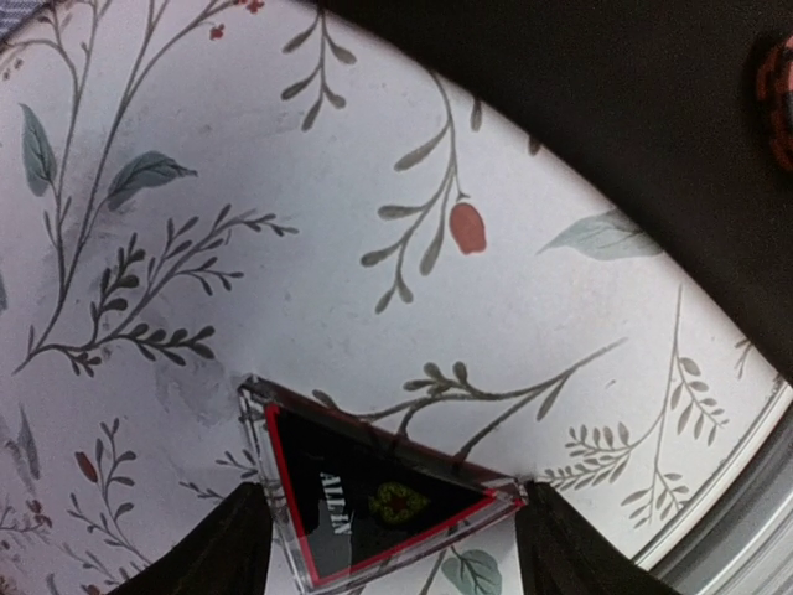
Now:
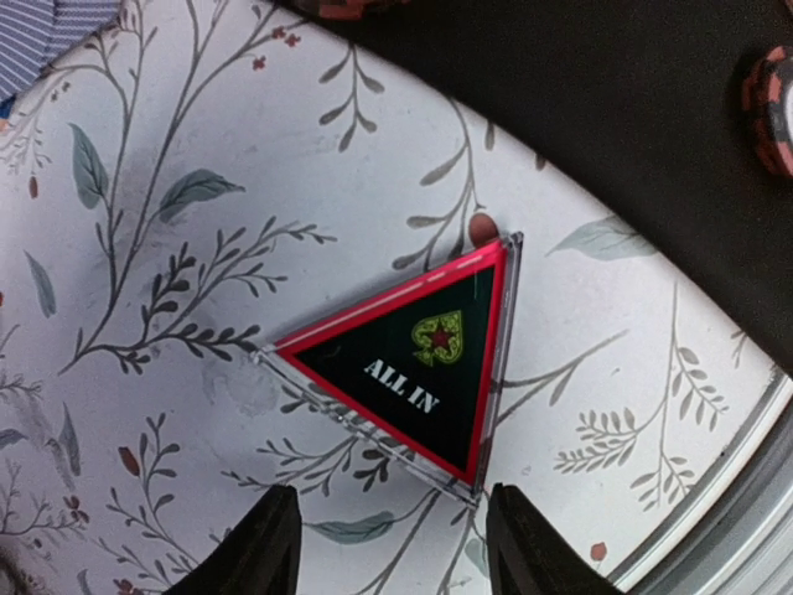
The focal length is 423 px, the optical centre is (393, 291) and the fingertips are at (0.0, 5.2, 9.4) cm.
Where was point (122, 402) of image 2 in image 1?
[75, 405]
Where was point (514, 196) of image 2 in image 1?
[503, 184]
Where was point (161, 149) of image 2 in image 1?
[110, 130]
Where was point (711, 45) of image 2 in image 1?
[726, 26]
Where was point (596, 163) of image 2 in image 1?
[598, 149]
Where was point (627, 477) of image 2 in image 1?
[618, 495]
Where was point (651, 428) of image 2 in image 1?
[646, 443]
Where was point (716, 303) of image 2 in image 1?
[722, 310]
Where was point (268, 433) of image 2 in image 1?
[226, 444]
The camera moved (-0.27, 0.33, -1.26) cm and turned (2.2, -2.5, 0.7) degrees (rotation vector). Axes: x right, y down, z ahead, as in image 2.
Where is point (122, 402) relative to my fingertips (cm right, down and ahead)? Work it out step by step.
In image 1: (75, 405)
Lens distortion: too large to triangulate
Depth ≈ 11.3 cm
Right of the camera ≈ -8.7 cm
Down from the camera ≈ 3.5 cm
From the fingertips = (right, down, depth) − fingertips = (-8.7, 3.5, 11.3) − (0.0, 5.2, 9.4) = (-8.7, -1.7, 1.9) cm
Is that point where the fingertips would close? no
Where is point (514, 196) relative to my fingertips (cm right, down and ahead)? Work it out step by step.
In image 1: (503, 184)
Lens distortion: small
Corrected for the turn = (503, 184) rotated by (-2.2, 2.5, -0.7) degrees = (521, 198)
Shift in x = 521 − 514 = 7 px, too small to triangulate
Depth ≈ 9.4 cm
Right of the camera = (x − centre x) × depth ÷ focal length = (514 − 393) × 9.4 ÷ 423 = 2.7 cm
Down from the camera = (y − centre y) × depth ÷ focal length = (196 − 291) × 9.4 ÷ 423 = -2.1 cm
From the fingertips = (right, down, depth) − fingertips = (2.7, -2.1, 9.4) − (0.0, 5.2, 9.4) = (2.7, -7.3, 0.0) cm
Is that point where the fingertips would close? no
